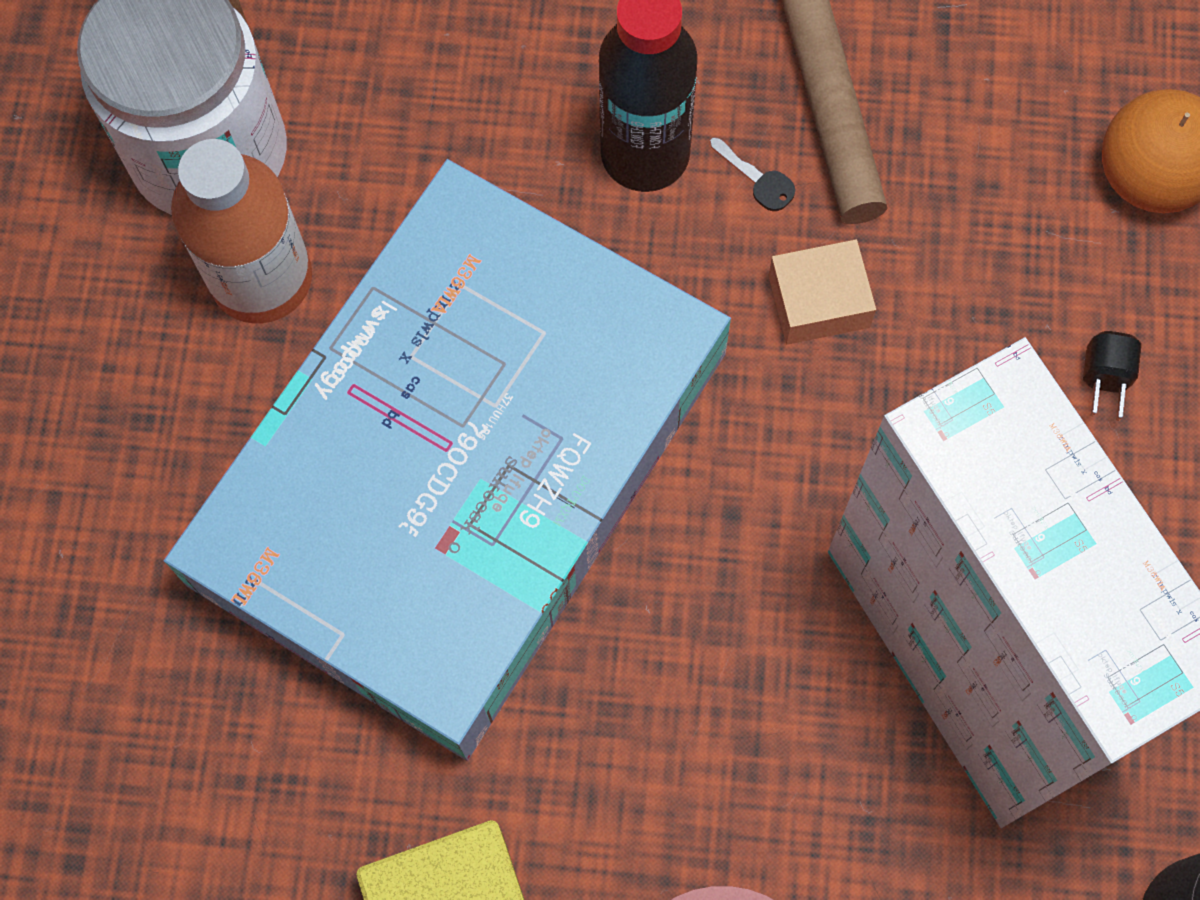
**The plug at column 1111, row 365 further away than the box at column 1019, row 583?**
yes

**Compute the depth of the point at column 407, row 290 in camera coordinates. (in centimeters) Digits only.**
91.2

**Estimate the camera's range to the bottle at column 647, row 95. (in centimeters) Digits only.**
88.8

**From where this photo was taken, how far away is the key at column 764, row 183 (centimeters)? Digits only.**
98.1

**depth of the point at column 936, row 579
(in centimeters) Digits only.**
77.1

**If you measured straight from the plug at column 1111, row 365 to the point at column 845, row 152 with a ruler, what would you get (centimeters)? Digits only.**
17.3

